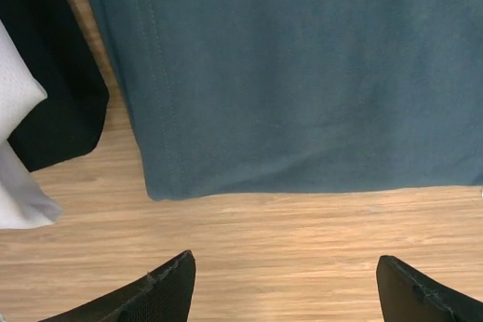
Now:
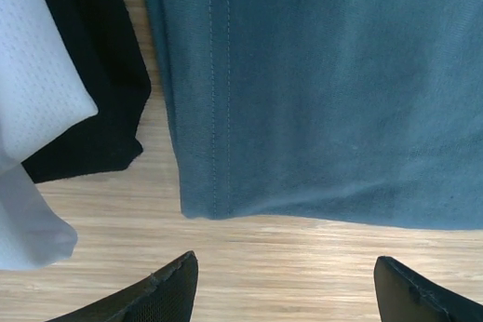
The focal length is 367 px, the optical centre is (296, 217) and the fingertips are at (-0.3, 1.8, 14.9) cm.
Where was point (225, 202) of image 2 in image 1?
[182, 184]
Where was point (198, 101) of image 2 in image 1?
[148, 103]
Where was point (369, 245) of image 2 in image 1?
[318, 216]
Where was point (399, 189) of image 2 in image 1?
[323, 157]
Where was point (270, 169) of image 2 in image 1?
[213, 153]
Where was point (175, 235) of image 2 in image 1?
[154, 224]
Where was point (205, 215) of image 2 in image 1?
[167, 197]
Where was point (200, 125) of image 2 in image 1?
[152, 122]
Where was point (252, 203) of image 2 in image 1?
[204, 183]
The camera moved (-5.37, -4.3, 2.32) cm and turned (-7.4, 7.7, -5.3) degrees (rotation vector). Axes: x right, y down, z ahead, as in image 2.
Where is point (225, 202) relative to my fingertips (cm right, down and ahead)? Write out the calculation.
Match in image 1: (182, 184)
Lens distortion: small
Without the rotation = (182, 184) rotated by (7.4, -7.7, 5.3) degrees = (128, 119)
Parallax in x = 128 - 225 = -97 px
Pixels from centre = 128 - 296 = -168 px
Depth = (focal length * move right - pixels from centre * move ahead) / parallax = (367 * (-5.37) - (-168) * 2.32) / (-97) = (-1970.79 - (-389.76)) / (-97) = -1581.03 / (-97) = 16.3 cm
Right of the camera = (x - centre x) * depth / focal length = (225 - 296) * 16.3 / 367 = -3.2 cm
Down from the camera = (y - centre y) * depth / focal length = (202 - 217) * 16.3 / 367 = -0.7 cm
Offset = (right, down, depth) - fingertips = (-3.2, -0.7, 16.3) - (-0.3, 1.8, 14.9) = (-2.9, -2.5, 1.4) cm
Is that point where the fingertips would close? no
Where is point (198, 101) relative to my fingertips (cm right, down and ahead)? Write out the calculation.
Match in image 1: (148, 103)
Lens distortion: small
Without the rotation = (148, 103) rotated by (7.4, -7.7, 5.3) degrees = (92, 21)
Parallax in x = 92 - 198 = -106 px
Pixels from centre = 92 - 296 = -204 px
Depth = (focal length * move right - pixels from centre * move ahead) / parallax = (367 * (-5.37) - (-204) * 2.32) / (-106) = (-1970.79 - (-473.28)) / (-106) = -1497.51 / (-106) = 14.1 cm
Right of the camera = (x - centre x) * depth / focal length = (198 - 296) * 14.1 / 367 = -3.8 cm
Down from the camera = (y - centre y) * depth / focal length = (101 - 217) * 14.1 / 367 = -4.5 cm
Offset = (right, down, depth) - fingertips = (-3.8, -4.5, 14.1) - (-0.3, 1.8, 14.9) = (-3.5, -6.3, -0.8) cm
Is that point where the fingertips would close? no
